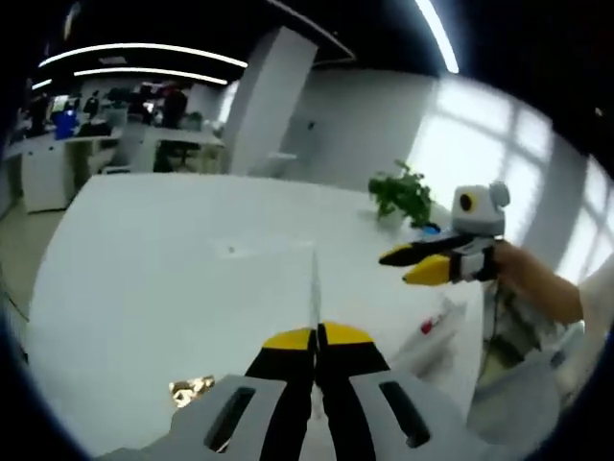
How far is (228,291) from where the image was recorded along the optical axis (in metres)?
0.33

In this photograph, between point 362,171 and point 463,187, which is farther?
point 362,171

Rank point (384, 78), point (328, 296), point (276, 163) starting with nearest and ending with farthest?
point (328, 296) < point (276, 163) < point (384, 78)

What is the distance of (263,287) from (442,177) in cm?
240.6

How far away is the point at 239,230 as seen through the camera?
20.20 inches

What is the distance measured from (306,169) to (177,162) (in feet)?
7.20

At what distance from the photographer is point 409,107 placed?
2093mm

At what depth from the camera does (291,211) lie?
2.504ft

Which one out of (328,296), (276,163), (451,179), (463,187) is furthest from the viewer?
(451,179)

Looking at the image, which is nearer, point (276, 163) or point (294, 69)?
point (276, 163)

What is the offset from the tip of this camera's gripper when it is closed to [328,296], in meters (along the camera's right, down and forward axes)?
(0.036, 0.086, 0.281)

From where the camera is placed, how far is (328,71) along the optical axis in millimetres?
2781

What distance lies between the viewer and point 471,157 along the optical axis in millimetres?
1703

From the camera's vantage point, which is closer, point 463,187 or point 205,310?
point 463,187

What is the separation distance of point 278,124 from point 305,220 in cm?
247.5

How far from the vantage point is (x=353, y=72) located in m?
2.50

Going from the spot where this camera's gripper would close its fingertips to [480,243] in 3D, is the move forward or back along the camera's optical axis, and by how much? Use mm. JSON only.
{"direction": "forward", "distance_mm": 56}

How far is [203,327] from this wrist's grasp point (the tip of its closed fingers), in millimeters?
215

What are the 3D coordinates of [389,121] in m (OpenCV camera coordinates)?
(1.037, -1.444, 2.305)

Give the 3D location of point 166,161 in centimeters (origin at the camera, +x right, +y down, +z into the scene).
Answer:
(-236.4, -110.6, 256.1)

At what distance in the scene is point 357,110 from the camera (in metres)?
2.58

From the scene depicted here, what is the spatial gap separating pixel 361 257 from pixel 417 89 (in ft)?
8.76

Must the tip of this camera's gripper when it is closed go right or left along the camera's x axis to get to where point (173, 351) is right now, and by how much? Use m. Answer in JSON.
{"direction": "left", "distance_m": 0.180}

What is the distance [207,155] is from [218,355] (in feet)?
10.58

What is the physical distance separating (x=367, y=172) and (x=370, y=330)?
2557 millimetres

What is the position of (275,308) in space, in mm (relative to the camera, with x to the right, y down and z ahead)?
(-62, 135, 330)

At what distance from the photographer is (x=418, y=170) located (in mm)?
2172
